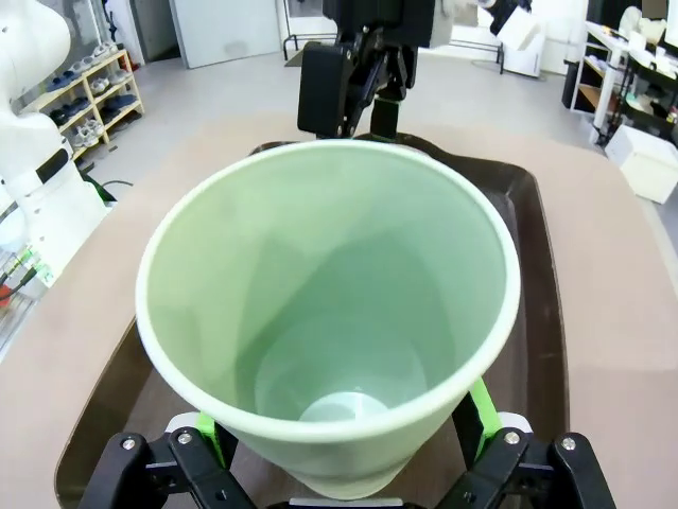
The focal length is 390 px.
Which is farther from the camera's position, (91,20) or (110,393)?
(91,20)

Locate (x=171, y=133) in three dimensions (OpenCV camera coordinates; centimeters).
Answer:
(-117.4, -85.6, 243.6)

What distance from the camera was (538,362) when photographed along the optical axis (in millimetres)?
221

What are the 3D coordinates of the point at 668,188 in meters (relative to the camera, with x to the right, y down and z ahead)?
(1.824, -0.382, 1.542)

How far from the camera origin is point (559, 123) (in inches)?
87.63

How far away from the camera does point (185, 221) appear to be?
0.10m

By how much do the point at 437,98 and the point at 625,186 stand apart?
2.38m

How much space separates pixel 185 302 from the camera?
9.7cm

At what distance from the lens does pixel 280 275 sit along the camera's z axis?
13.3cm

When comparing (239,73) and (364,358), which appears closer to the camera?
(364,358)

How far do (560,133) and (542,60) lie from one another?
1.32 metres

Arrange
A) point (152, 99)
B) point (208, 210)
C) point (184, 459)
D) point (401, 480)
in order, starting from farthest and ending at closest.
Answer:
point (152, 99), point (401, 480), point (208, 210), point (184, 459)

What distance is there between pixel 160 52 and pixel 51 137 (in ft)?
15.61

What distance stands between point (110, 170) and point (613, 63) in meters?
3.18

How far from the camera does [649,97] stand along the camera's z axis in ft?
5.47

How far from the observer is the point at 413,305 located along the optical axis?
13.5 centimetres

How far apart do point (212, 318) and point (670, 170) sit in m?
2.31

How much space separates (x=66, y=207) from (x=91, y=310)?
26.4cm

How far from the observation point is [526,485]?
8.3cm

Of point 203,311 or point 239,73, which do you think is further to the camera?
point 239,73

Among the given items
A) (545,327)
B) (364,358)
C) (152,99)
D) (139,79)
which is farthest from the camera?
(139,79)

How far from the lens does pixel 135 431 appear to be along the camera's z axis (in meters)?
0.21

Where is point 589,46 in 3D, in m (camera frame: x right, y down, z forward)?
(1.730, -1.464, 1.987)
